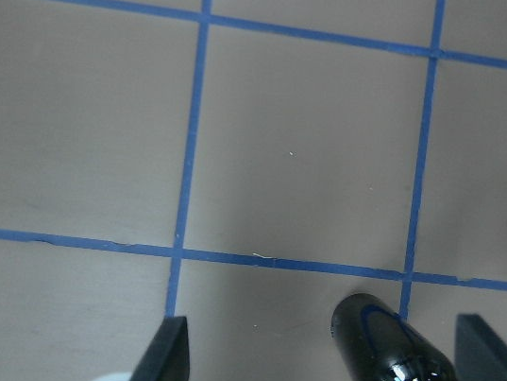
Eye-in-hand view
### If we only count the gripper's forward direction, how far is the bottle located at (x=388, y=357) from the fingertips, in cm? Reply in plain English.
Along the gripper's pointing direction, the bottle located at (x=388, y=357) lies ahead of the fingertips by 14.3 cm.

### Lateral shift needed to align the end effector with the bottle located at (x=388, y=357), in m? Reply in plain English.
Relative to the jaws, the side-to-side position of the bottle located at (x=388, y=357) is 0.062 m to the right.

